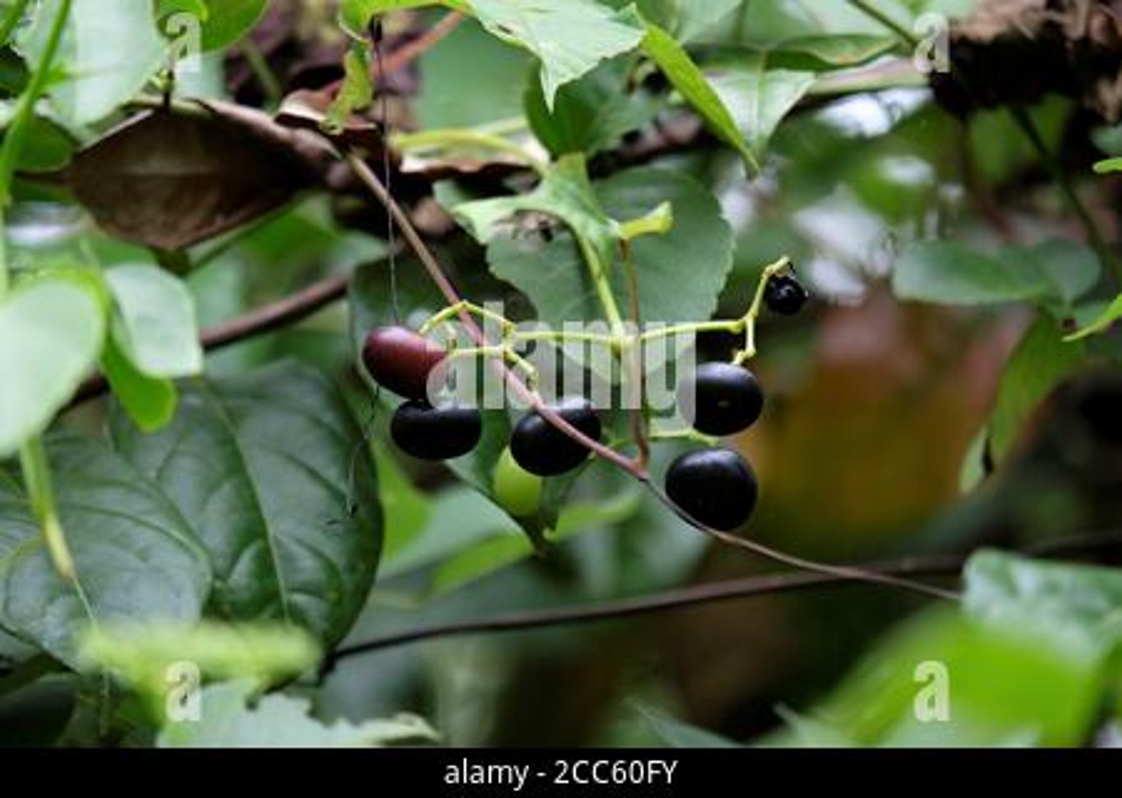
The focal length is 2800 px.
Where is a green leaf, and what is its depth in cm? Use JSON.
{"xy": [968, 689], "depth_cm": 23.2}
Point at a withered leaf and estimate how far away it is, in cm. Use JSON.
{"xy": [193, 173], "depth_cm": 36.5}
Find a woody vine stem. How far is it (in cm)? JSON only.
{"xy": [612, 342], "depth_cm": 30.5}
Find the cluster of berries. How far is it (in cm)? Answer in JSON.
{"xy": [562, 455], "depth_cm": 30.1}
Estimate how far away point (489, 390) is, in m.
0.33
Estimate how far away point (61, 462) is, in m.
0.34
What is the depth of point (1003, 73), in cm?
37.3
